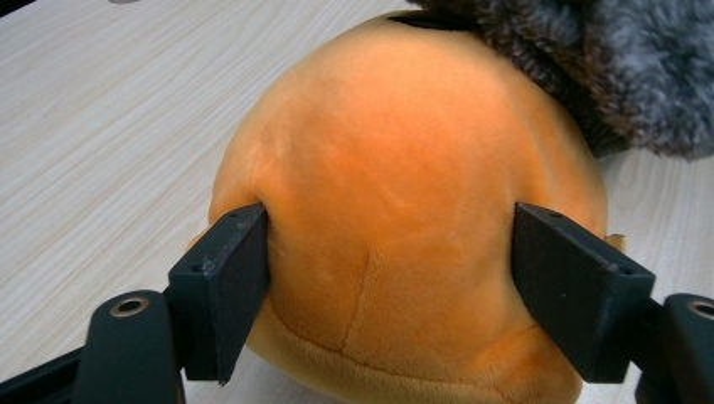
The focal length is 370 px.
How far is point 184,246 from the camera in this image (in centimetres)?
18.0

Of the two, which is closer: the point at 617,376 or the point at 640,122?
the point at 617,376

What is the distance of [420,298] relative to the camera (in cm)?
8.1

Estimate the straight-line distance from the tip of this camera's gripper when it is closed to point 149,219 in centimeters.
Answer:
14.3

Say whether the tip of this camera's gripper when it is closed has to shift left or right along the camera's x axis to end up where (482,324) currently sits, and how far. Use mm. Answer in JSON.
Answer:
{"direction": "right", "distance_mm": 18}

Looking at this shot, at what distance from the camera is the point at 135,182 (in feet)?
0.681

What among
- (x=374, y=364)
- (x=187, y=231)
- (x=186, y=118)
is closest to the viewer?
(x=374, y=364)

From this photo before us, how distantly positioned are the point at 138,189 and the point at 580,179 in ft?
0.695

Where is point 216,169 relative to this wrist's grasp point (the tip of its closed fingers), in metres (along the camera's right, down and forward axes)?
(-0.090, -0.025, 0.096)

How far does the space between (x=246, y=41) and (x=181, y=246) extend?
0.185 meters

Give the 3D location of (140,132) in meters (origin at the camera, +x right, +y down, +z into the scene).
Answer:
(-0.138, -0.045, 0.234)

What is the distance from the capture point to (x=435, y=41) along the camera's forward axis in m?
0.091

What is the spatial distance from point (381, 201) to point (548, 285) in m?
0.040

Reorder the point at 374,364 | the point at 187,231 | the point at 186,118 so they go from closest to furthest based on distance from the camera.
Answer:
the point at 374,364
the point at 187,231
the point at 186,118

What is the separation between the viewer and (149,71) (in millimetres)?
273

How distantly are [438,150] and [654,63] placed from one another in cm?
6.4

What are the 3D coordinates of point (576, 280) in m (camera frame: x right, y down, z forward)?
(0.043, 0.015, 0.070)

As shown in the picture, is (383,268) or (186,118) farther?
(186,118)

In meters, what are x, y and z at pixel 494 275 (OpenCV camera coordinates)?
(0.033, 0.017, 0.086)

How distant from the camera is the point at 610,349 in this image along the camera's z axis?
66mm

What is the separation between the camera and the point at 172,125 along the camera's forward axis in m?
0.235

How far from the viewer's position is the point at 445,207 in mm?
81

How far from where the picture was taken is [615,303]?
0.208 ft

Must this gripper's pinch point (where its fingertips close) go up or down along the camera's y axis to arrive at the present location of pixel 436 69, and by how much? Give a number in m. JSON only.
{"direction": "up", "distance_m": 0.038}

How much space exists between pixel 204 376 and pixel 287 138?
5.3cm

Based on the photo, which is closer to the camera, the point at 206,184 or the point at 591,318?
the point at 591,318

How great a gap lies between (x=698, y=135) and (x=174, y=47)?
12.75 inches
